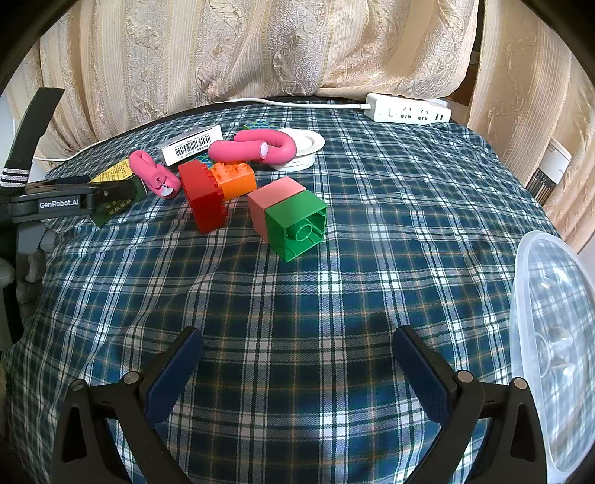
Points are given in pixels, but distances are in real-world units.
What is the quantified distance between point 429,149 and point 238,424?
352 millimetres

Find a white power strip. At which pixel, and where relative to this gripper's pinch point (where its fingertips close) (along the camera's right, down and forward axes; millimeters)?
(409, 110), offset (182, -288, 157)

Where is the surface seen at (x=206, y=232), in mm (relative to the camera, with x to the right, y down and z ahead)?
(-66, -22, 154)

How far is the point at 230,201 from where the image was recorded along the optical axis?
17.7 centimetres

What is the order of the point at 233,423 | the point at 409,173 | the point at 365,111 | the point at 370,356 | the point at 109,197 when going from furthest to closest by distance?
the point at 365,111, the point at 409,173, the point at 109,197, the point at 370,356, the point at 233,423

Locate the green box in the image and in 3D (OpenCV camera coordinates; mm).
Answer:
(126, 202), at (-171, -59, 175)

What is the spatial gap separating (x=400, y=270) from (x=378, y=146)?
7.03 inches

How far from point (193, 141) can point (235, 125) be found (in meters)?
0.134

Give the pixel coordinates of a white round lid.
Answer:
(301, 145)

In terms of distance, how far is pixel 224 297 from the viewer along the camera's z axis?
127 millimetres

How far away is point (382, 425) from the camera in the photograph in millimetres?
85

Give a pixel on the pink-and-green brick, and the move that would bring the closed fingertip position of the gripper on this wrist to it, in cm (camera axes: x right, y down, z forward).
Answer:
(290, 220), offset (-0.6, -5.9, -1.0)

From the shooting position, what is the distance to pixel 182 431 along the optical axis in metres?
0.081

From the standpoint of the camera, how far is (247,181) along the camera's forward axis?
0.575 ft

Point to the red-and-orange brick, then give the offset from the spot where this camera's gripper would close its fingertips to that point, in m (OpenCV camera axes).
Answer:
[216,186], offset (-0.060, -0.090, 0.021)

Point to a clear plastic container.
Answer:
(554, 335)

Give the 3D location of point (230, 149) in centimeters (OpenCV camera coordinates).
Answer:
(-5.6, -9.2, 16.5)

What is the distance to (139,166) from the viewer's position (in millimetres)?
160

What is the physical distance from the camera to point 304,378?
102 mm

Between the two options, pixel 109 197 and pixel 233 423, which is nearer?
pixel 233 423

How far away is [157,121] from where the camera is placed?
0.355 meters

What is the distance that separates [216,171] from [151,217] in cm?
7.2

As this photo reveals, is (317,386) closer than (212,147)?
Yes
